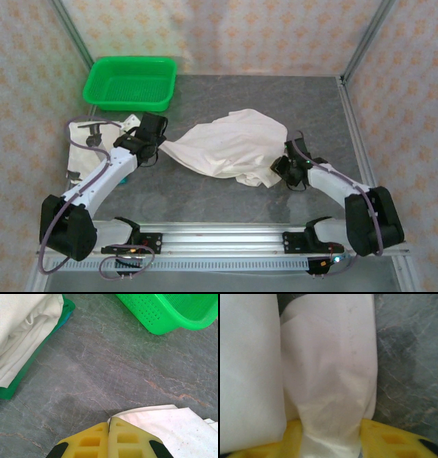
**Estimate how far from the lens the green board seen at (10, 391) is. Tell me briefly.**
Around 187 mm.

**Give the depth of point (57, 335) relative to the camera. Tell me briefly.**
239 mm, roughly.

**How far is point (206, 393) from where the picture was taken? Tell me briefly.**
Looks like 317 mm.

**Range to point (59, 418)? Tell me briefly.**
Estimated at 213 mm.

